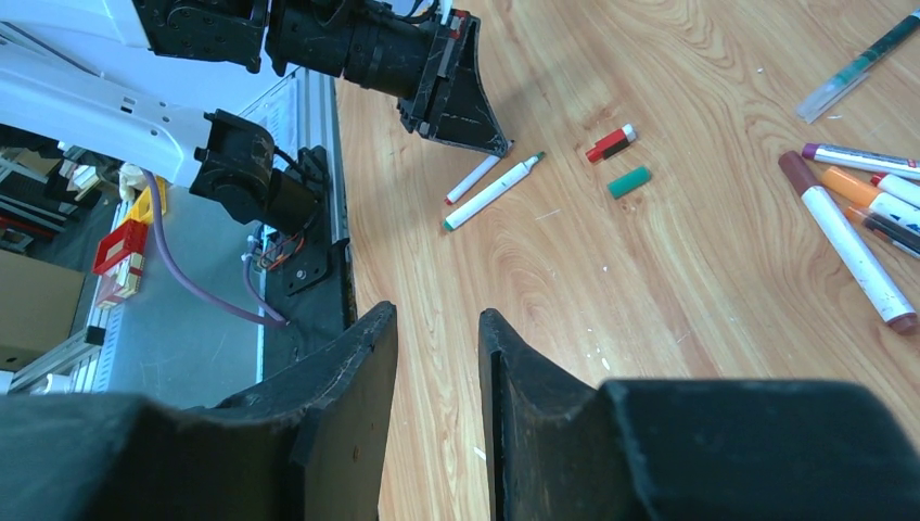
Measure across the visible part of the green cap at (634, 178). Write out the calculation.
True size ≈ 3.1 cm
Edge pixels: (611, 192), (649, 171)
Size in the image = √((649 − 611)² + (192 − 171)²) = 43 px
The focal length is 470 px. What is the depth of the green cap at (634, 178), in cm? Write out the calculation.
Depth = focal length × true size ÷ size in the image = 470 × 3.1 ÷ 43 = 33.9 cm
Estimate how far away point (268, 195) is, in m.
0.494
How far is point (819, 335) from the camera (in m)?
0.262
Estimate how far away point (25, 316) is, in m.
2.860
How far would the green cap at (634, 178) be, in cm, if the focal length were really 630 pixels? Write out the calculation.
Depth = focal length × true size ÷ size in the image = 630 × 3.1 ÷ 43 = 45.4 cm
